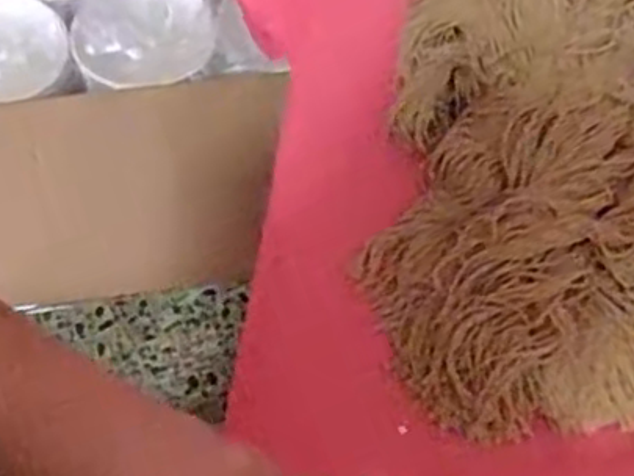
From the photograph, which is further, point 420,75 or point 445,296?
point 420,75

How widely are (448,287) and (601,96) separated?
0.14 m

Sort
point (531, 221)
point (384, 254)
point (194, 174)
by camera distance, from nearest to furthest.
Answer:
point (531, 221) < point (384, 254) < point (194, 174)

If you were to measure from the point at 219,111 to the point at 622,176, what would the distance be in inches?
21.58

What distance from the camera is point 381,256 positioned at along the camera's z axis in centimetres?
59.0

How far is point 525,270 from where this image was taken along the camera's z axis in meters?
0.52

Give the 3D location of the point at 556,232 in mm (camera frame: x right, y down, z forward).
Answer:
(135, -3, 528)

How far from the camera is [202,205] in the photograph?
41.13 inches

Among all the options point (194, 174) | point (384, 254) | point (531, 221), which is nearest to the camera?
point (531, 221)

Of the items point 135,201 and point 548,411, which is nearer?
point 548,411

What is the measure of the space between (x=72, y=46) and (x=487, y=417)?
0.71 meters

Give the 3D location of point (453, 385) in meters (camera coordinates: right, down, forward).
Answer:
(0.079, 0.086, 0.539)

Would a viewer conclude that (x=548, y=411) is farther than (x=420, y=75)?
No

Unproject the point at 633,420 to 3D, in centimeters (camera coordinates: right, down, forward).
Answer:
(18.3, 10.6, 53.9)

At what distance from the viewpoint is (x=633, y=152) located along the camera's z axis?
1.815 ft

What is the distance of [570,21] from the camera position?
22.64 inches

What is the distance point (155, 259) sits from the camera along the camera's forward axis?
1044 millimetres

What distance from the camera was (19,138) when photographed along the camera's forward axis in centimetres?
101.2

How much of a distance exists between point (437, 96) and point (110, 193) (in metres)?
0.52

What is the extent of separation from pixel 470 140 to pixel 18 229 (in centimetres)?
62.0

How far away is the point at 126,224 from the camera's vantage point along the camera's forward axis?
3.441 ft

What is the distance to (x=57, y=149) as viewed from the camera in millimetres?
1022

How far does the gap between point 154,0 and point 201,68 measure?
101 mm
